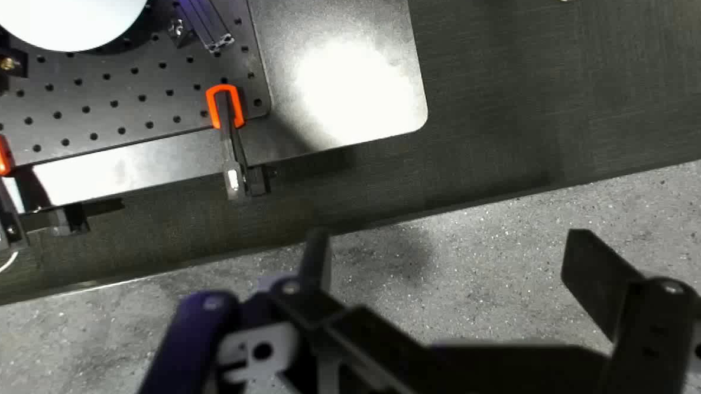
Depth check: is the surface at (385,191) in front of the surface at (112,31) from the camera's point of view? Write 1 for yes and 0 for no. 0
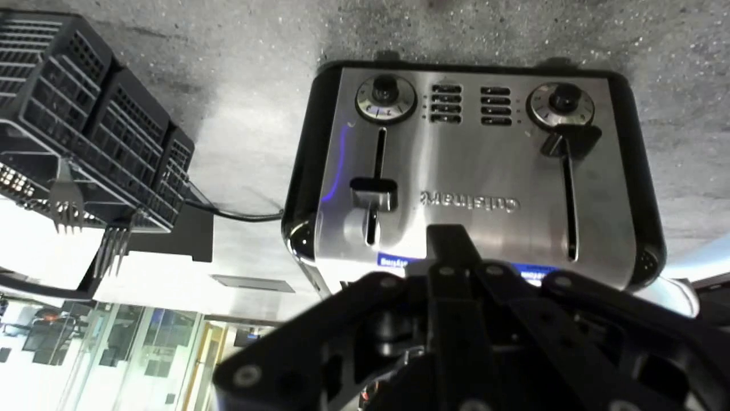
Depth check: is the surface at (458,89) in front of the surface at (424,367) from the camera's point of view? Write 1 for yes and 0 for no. 0
